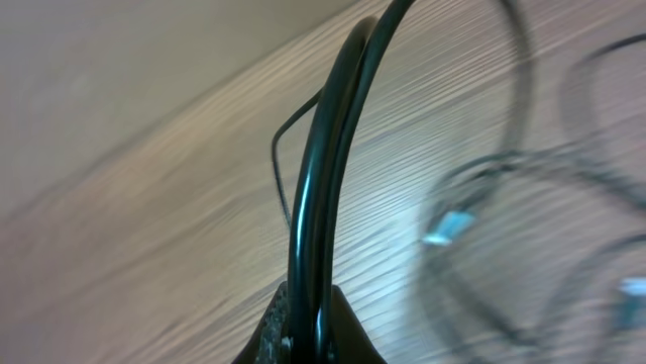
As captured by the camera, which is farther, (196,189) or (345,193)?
(196,189)

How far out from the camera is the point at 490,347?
0.904 feet

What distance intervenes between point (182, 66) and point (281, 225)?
0.22m

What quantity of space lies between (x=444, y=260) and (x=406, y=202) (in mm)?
64

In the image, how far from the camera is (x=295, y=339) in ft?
0.21

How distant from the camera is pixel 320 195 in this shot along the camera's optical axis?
0.222ft

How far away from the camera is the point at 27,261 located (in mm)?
474

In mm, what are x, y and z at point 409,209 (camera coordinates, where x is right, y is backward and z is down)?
(88, -321, 29)

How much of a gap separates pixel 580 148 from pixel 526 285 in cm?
13.0

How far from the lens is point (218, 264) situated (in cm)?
37.4

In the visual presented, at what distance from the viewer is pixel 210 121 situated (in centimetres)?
42.3

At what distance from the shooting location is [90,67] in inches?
13.48

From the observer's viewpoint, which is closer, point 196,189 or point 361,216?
point 361,216

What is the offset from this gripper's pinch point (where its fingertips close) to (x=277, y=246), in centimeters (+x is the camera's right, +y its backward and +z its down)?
(-4.6, -26.2, 3.7)

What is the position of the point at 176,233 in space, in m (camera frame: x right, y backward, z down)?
(-0.177, -0.402, 0.065)

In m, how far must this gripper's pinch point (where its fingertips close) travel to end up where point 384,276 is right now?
0.24

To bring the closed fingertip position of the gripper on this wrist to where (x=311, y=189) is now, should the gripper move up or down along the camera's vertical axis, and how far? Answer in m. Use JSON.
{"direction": "up", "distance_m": 0.033}

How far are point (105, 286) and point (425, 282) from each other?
1.293 feet

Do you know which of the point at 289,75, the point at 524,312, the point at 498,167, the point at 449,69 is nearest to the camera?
the point at 524,312

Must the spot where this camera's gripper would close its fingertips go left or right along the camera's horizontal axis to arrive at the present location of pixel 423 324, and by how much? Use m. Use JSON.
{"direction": "right", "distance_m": 0.094}

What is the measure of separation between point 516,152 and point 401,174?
10.6 centimetres

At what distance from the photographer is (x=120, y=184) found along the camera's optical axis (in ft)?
1.47

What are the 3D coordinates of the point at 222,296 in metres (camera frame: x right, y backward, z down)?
(-0.109, -0.364, 0.129)

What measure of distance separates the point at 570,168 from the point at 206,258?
0.38 meters

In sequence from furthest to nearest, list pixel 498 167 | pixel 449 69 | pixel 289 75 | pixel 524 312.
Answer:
pixel 289 75, pixel 449 69, pixel 498 167, pixel 524 312

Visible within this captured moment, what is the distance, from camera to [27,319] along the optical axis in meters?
0.45

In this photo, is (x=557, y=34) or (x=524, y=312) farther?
(x=557, y=34)
